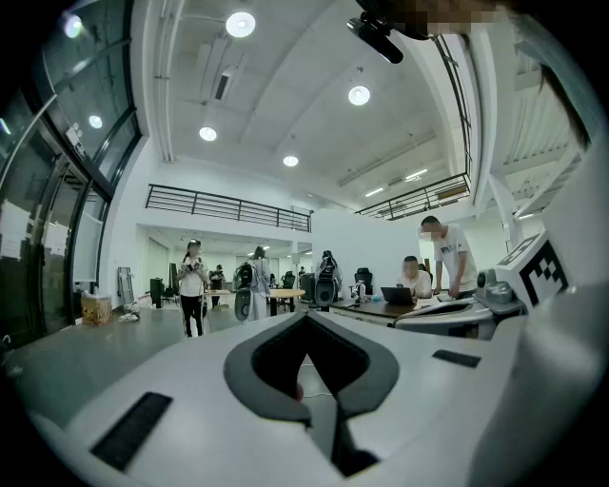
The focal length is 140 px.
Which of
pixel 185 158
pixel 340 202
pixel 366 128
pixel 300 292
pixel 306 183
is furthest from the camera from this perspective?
pixel 340 202

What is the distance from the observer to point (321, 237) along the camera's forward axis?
5.522 m

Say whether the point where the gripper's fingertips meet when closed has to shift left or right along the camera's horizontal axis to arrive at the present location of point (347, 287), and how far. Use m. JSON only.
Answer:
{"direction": "right", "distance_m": 1.348}

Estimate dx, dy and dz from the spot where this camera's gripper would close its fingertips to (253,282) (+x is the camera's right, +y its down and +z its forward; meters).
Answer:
(-0.759, 0.517, 1.893)

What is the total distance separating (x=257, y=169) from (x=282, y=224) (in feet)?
7.967

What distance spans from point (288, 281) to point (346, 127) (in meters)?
5.692

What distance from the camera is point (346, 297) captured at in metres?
4.251

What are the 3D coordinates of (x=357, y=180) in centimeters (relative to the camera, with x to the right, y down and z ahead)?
(281.2, -344.2, 711.3)

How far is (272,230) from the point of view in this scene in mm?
5111

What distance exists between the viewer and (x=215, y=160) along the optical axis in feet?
13.644

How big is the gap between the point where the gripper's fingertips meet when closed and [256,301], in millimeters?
2155

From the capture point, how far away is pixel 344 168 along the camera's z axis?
21.018 ft

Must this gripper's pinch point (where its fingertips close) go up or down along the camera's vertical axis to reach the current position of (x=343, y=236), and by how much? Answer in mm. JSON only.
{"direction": "up", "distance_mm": 312}

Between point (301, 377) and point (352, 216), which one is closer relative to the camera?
point (301, 377)

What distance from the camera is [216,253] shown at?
7065mm

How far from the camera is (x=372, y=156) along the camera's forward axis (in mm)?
5489

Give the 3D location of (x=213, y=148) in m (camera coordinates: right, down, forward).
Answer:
(-3.290, -3.445, 4.117)

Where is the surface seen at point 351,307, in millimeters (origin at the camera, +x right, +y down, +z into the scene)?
(466, 637, 1332)

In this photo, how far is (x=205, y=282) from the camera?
1.842 m

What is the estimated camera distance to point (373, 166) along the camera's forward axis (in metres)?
5.950

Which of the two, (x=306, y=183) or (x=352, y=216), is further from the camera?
(x=306, y=183)

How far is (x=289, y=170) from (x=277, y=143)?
54.32 inches

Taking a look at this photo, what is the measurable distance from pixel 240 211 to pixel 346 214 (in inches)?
141.26

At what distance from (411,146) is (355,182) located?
3328 millimetres

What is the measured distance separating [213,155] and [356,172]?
6.339 metres

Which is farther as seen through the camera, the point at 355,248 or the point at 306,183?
the point at 306,183

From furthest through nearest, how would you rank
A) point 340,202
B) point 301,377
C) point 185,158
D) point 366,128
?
point 340,202 > point 366,128 > point 185,158 > point 301,377
